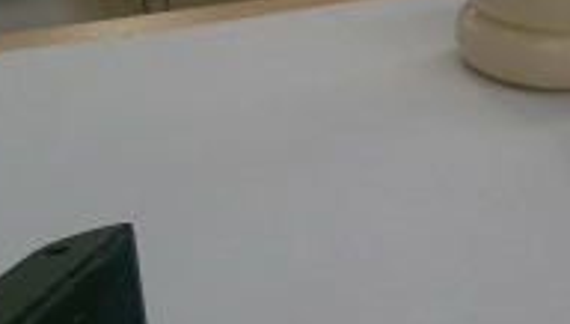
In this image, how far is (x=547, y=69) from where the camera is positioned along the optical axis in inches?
13.16

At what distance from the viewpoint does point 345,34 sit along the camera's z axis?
432 mm

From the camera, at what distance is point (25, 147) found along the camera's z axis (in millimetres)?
306

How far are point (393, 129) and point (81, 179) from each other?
140mm

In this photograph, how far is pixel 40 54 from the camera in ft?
1.327

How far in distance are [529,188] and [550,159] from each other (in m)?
0.030

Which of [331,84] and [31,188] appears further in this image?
[331,84]

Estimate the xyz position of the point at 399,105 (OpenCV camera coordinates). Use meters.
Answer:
(0.060, -0.029, 0.336)

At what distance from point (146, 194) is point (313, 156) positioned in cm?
7.2

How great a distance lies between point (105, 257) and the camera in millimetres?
84

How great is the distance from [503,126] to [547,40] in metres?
0.058

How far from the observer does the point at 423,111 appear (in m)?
0.329

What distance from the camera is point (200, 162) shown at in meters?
0.290

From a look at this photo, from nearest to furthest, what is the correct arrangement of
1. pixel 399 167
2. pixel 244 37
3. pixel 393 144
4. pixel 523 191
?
pixel 523 191 < pixel 399 167 < pixel 393 144 < pixel 244 37

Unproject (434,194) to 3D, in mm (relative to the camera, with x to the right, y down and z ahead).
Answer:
(62, 13, 259)

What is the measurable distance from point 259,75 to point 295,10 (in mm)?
124

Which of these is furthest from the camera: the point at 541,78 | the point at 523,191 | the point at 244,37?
the point at 244,37

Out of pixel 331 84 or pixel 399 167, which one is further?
pixel 331 84

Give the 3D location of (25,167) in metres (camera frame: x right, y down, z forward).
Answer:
(-0.105, 0.004, 0.289)

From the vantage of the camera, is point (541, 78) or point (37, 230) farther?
point (541, 78)

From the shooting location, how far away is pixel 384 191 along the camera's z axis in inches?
10.39

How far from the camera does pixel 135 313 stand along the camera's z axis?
90 millimetres

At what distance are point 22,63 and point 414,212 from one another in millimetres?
250
